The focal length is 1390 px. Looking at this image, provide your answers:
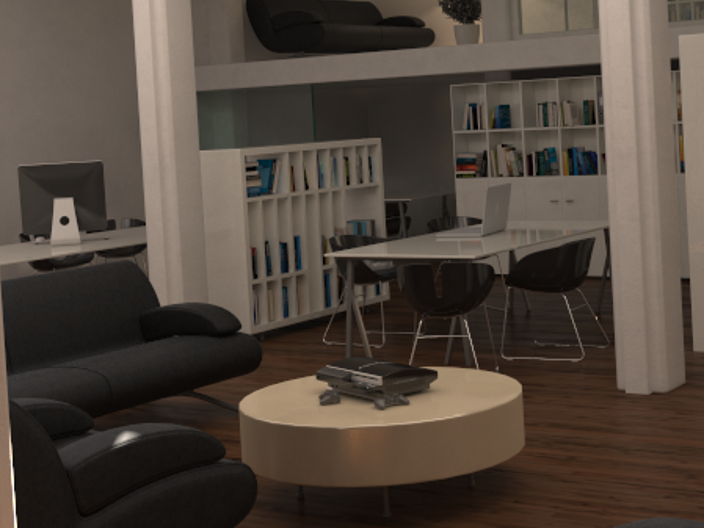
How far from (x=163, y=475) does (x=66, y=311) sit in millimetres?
4210

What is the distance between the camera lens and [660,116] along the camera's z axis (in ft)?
33.2

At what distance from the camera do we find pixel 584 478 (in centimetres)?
809

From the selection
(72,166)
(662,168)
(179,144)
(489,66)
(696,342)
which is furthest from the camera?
(489,66)

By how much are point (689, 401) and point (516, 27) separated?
29.3 feet

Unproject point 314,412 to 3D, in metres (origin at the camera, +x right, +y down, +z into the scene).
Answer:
(-0.20, 0.80, 7.67)

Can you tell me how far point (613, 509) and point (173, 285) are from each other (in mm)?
6427

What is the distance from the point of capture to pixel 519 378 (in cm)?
1116

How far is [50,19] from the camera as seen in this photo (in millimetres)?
18312

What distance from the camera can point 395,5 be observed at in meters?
23.5

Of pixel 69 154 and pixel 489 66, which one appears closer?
pixel 489 66

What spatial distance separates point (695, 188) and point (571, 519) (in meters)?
5.02

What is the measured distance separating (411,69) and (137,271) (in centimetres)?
744

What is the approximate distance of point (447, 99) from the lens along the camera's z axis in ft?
75.7

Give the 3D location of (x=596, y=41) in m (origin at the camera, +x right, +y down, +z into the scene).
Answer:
(2.88, -2.62, 16.08)

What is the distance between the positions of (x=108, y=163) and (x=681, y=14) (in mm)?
7950

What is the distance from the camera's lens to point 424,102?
920 inches

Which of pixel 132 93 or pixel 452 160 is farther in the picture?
pixel 452 160

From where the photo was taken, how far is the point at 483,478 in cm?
825

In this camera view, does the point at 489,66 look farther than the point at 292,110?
No

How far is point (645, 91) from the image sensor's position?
10.0 metres

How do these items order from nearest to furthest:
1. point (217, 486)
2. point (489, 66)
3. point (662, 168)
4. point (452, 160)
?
point (217, 486) < point (662, 168) < point (489, 66) < point (452, 160)

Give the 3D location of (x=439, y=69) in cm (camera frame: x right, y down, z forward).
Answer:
(111, -245, 1742)
